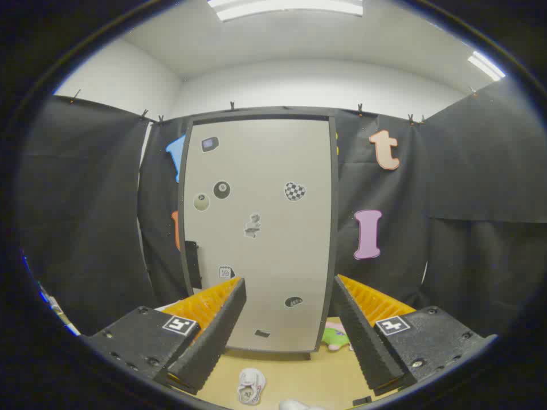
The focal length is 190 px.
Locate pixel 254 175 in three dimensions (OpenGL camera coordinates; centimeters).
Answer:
(-4.3, 7.7, -42.1)

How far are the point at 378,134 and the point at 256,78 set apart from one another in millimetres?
1136

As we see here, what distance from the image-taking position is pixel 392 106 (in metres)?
1.036

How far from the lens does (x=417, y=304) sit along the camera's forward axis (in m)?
0.650

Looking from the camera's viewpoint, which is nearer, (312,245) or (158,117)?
(312,245)

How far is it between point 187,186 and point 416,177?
1.086m

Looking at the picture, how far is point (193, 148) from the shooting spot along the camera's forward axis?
43.8cm

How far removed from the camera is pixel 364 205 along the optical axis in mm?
990

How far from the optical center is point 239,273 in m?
0.418

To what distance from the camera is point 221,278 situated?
0.421 meters

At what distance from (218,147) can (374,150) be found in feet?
2.948

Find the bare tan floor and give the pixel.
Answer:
(309, 376)

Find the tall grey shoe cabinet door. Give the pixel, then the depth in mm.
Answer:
[260,228], 416 mm

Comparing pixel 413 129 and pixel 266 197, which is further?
pixel 413 129

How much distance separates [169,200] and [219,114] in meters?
0.854

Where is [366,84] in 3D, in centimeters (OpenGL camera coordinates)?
(73.5, 115.7, -107.8)

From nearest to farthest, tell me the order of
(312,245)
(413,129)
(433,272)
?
(312,245) → (433,272) → (413,129)

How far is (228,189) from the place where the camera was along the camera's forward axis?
0.425m

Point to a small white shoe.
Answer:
[250, 385]

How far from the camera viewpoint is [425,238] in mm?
725
